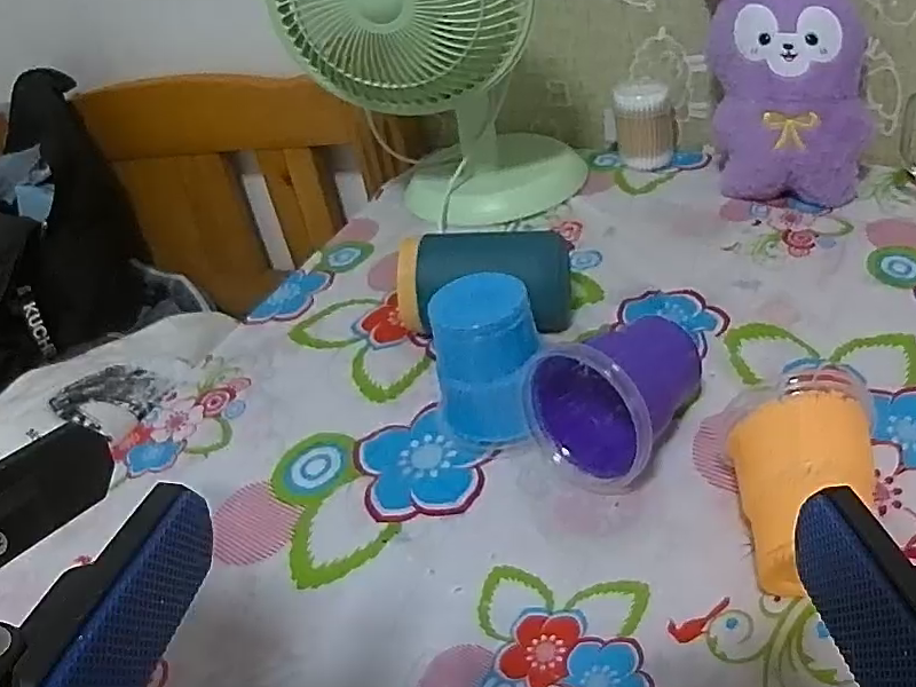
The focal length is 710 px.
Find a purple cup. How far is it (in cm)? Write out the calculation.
Location: (586, 428)
Opposite edges: (557, 464), (654, 316)
Size in the image = sqrt((654 - 557)^2 + (464 - 316)^2) = 177 px
Physical size: about 9.5 cm
Distance from the camera = focal length * physical size / size in the image = 710 * 9.5 / 177 = 38.1 cm
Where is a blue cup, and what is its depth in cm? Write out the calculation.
Location: (484, 340)
Opposite edges: (474, 274), (501, 444)
Size in the image = sqrt((501 - 474)^2 + (444 - 274)^2) = 172 px
Physical size: about 9.3 cm
Distance from the camera = focal length * physical size / size in the image = 710 * 9.3 / 172 = 38.4 cm
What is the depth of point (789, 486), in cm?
26.4
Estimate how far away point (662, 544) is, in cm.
31.2
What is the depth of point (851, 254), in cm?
48.6
